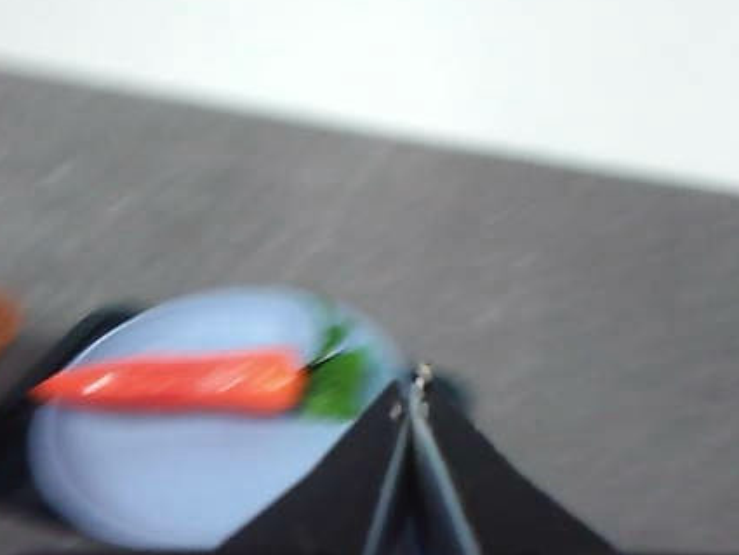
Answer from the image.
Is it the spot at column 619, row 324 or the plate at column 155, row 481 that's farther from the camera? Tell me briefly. Farther: the spot at column 619, row 324
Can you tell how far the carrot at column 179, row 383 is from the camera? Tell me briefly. Around 44.3 centimetres.
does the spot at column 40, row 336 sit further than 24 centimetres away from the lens yes
